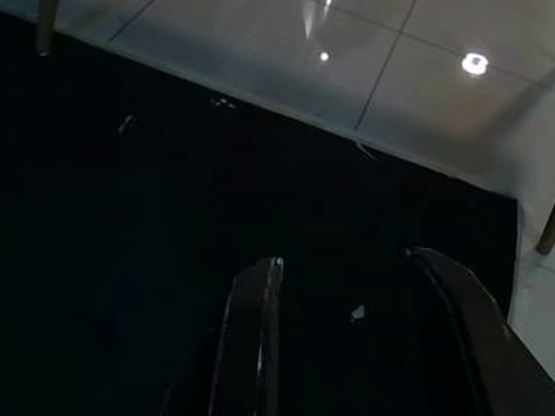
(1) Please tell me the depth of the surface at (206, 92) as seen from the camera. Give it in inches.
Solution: 48.1 inches from the camera.
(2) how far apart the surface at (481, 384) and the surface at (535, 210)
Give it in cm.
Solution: Around 120.1 centimetres.
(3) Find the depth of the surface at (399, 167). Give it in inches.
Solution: It's roughly 46.2 inches from the lens.
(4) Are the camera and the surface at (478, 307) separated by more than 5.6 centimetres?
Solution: Yes.
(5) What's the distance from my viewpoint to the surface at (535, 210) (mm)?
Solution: The depth is 1168 millimetres.
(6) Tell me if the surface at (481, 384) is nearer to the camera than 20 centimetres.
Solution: Yes.
